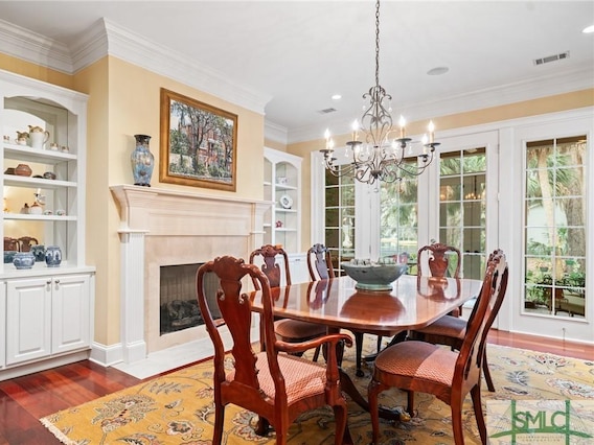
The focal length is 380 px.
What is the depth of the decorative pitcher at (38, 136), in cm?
327.7
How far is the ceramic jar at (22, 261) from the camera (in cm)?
309.4
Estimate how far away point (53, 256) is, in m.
3.275
